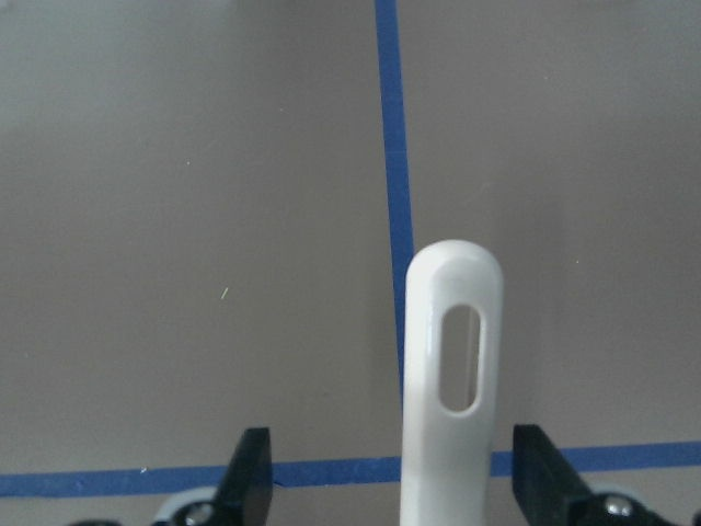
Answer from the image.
Operator: How far from the camera would you say the spot at pixel (593, 322) is? (in inches)
Robot: Approximately 8.4 inches.
Operator: What's the distance from my viewpoint to the spot at pixel (429, 208)? (in inches)
Robot: About 8.7 inches.
Operator: I'd like the distance from the camera to the spot at pixel (594, 89). (in inches)
Robot: Depth: 9.1 inches.
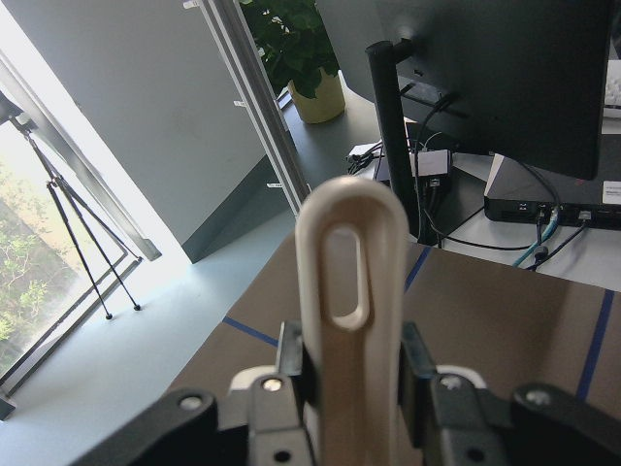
Operator: How far from the camera would you say the spot at pixel (121, 353) is? (in inches)
Robot: Approximately 71.4 inches.
Operator: What's the distance from my viewpoint to the spot at pixel (285, 350)? (in inches)
Robot: About 5.2 inches.
Operator: I'd like the distance from the camera to the spot at pixel (62, 90). (in inches)
Robot: Depth: 59.6 inches.
